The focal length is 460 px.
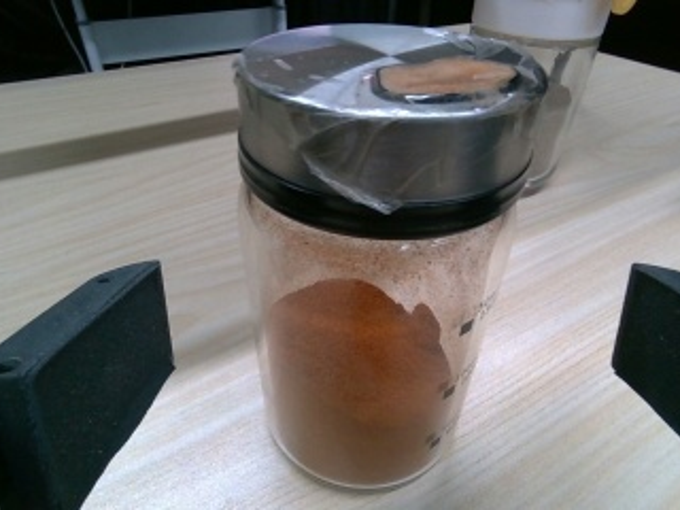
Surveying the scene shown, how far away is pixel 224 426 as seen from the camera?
18.6cm

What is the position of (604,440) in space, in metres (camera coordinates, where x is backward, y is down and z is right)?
(-0.176, 0.072, 0.103)

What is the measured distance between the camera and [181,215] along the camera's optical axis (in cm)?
30.0

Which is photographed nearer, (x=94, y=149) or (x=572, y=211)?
(x=572, y=211)

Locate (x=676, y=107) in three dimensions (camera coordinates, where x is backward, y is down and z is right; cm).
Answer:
(-44.0, -14.4, 32.9)

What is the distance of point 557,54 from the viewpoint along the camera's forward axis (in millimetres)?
271

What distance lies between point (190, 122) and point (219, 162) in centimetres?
8.3

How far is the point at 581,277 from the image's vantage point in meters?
0.247

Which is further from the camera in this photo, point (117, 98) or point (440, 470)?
point (117, 98)

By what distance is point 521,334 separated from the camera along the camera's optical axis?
0.216m

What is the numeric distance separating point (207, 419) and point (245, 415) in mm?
15

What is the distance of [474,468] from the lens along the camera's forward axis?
169 mm

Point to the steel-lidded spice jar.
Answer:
[381, 264]

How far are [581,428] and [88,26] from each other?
6.993 feet

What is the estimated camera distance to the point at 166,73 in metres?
0.511

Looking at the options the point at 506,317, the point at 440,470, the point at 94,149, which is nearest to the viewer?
the point at 440,470

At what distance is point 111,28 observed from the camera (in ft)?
5.966

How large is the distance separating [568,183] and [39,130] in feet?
1.391
